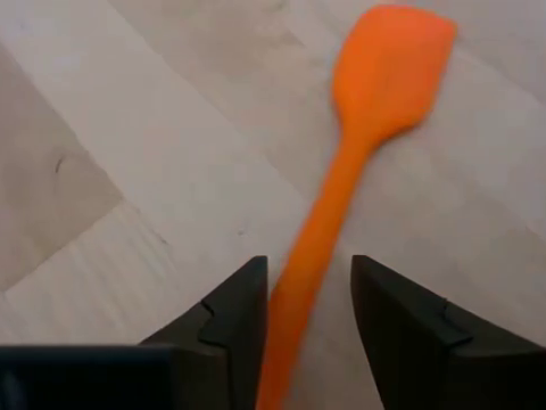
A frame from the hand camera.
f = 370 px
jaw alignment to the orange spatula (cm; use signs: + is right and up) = 3.6, 6.2
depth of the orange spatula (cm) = 13.8
